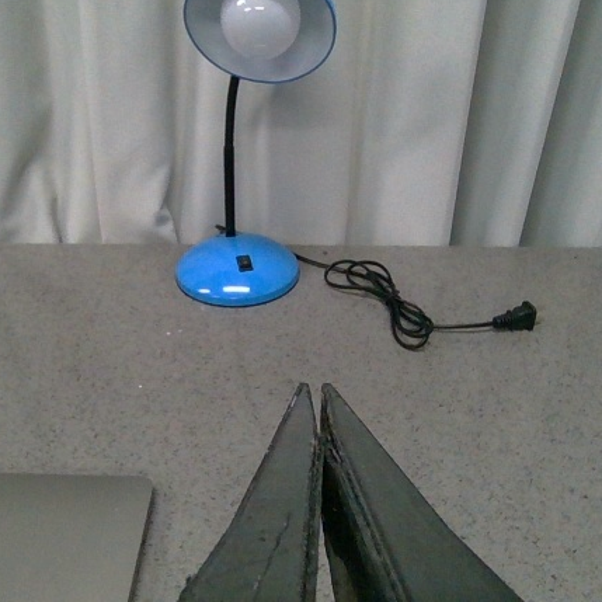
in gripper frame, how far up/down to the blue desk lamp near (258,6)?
Go 3.5 centimeters up.
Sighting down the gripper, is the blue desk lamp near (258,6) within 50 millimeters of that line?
Yep.
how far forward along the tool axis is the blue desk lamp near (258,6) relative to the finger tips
Estimated 36.0 centimeters.
